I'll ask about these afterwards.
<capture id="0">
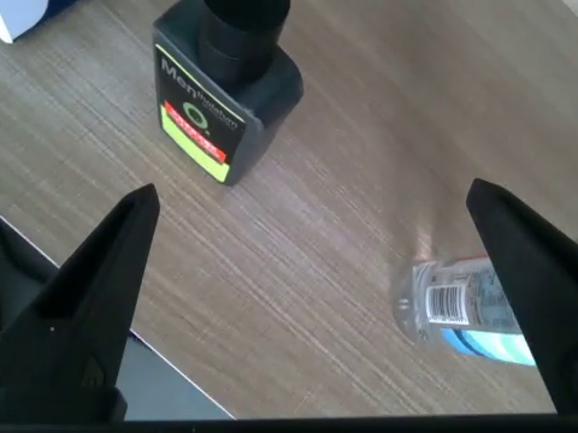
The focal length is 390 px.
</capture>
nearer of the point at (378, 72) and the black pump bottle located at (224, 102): the black pump bottle located at (224, 102)
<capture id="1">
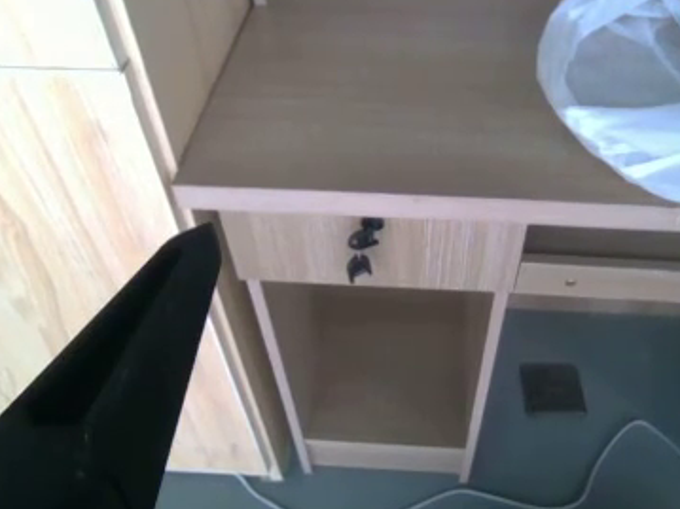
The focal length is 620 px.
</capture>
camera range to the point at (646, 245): 0.586 m
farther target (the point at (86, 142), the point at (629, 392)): the point at (629, 392)
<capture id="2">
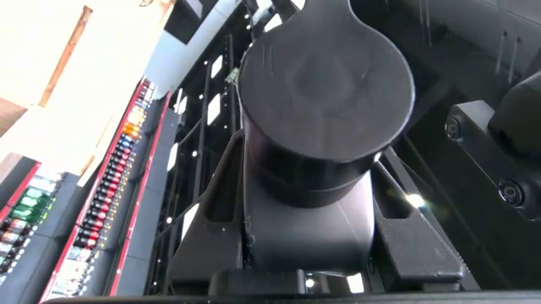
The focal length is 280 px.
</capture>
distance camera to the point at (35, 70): 0.652 m
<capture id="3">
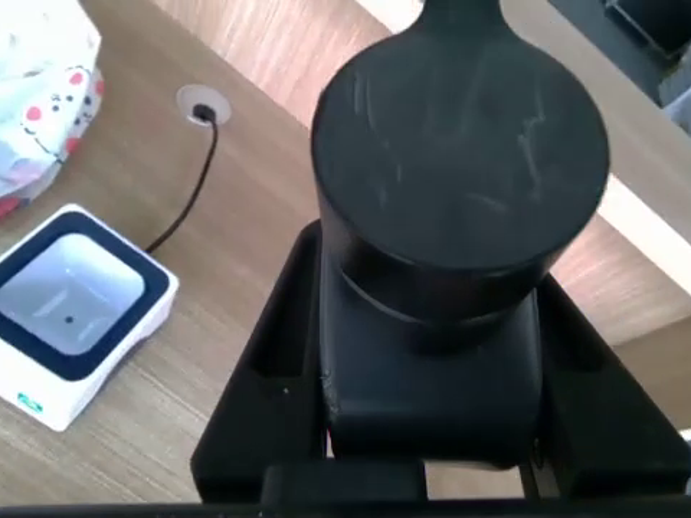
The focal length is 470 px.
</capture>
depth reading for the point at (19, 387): 0.304 m
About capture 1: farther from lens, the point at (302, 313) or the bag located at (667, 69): the point at (302, 313)
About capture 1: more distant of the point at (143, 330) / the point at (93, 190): the point at (93, 190)
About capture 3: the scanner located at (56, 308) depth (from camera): 0.317 m
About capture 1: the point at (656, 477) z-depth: 0.981 m
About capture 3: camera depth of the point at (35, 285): 0.316 m
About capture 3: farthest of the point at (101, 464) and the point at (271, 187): the point at (271, 187)
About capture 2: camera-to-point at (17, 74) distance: 0.652 m
